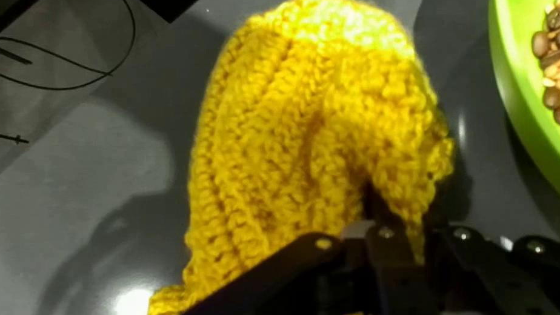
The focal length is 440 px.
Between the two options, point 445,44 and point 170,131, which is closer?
point 445,44

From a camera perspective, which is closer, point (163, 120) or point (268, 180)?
point (268, 180)

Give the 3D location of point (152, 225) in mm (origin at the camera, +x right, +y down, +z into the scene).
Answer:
(-68, 37, 247)

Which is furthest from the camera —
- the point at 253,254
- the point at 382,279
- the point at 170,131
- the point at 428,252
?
the point at 170,131

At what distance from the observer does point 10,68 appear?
1.527m

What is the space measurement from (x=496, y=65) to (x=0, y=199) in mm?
284

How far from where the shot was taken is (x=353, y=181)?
15.7 cm

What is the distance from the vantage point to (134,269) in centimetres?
24.6

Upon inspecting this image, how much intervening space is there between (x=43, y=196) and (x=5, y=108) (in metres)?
1.459

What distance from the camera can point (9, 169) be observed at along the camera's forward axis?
287mm

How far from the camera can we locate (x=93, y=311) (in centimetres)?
25.0

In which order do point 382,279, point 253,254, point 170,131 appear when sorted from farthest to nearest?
point 170,131
point 253,254
point 382,279

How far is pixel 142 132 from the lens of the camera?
26.0cm

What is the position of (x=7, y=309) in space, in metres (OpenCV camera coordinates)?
(-0.156, 0.088, 0.269)

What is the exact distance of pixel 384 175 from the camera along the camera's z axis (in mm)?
147

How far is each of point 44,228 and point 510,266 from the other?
10.06 inches

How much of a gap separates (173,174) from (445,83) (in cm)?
14.9

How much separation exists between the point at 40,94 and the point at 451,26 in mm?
1532

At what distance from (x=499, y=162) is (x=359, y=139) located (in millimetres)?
81

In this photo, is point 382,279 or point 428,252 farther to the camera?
point 428,252

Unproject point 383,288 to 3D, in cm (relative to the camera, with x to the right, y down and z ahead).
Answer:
(2.2, 2.8, 9.3)

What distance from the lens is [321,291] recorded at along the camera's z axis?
115 mm

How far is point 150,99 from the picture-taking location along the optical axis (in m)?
0.261
